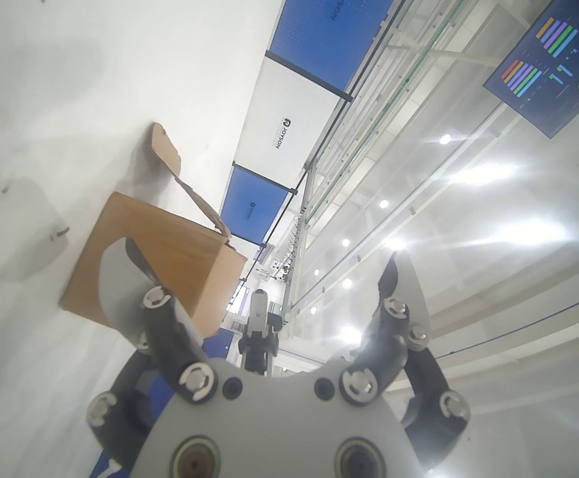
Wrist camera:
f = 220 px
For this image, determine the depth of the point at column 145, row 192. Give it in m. Its depth is about 0.18 metres.
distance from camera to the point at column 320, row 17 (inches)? Estimated at 83 inches.
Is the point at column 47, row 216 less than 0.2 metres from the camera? yes
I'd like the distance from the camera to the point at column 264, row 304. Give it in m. Somewhere near 0.26 metres.
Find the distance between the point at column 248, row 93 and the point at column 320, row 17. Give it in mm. It's about 2725 millimetres.
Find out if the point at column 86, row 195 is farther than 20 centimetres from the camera no
